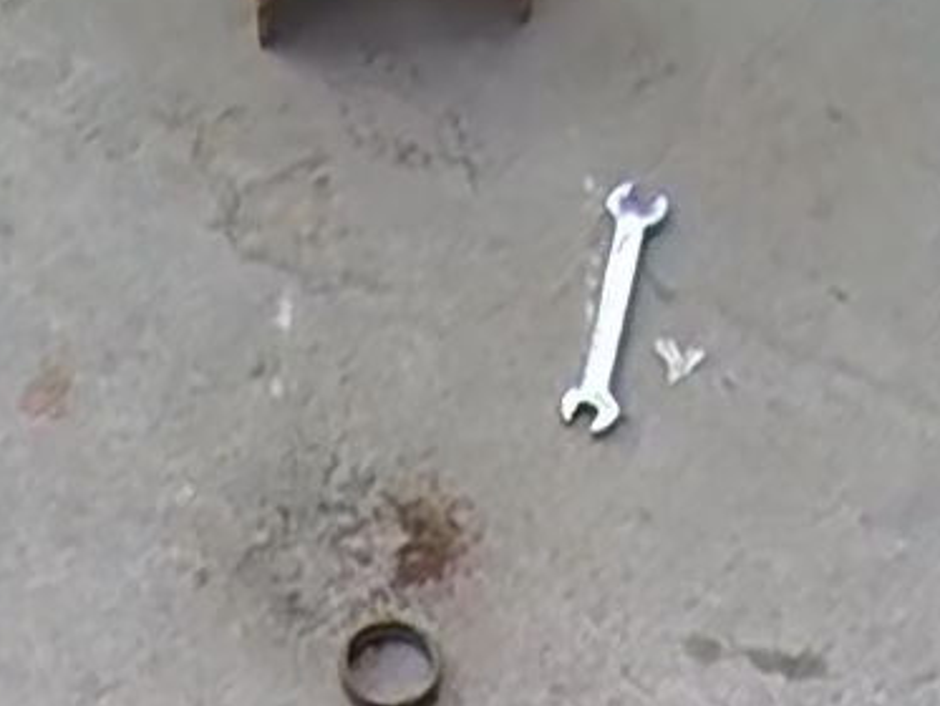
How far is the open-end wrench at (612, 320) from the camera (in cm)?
63.0
